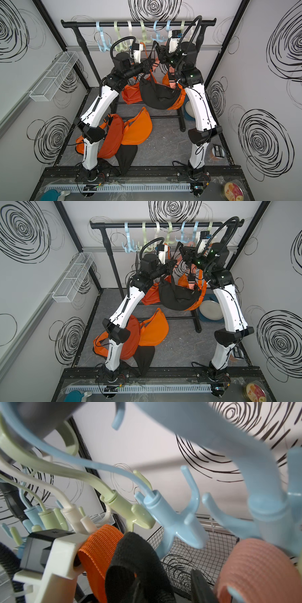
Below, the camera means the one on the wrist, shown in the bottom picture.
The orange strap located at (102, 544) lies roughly 0.082 m from the fingertips.
